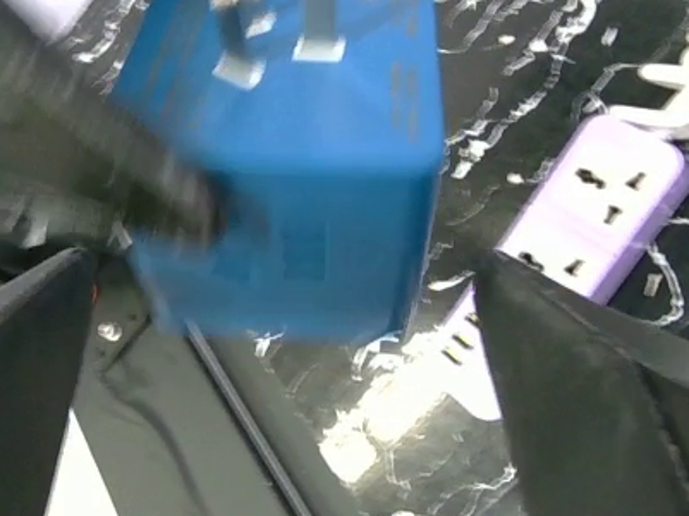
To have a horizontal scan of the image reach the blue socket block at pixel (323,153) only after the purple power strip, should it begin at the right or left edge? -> Right.
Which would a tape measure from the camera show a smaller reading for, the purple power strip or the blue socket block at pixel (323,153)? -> The blue socket block.
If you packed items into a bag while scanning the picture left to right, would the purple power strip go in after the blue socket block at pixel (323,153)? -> Yes.
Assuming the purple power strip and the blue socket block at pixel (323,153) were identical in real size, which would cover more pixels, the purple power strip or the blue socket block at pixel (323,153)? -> The blue socket block.
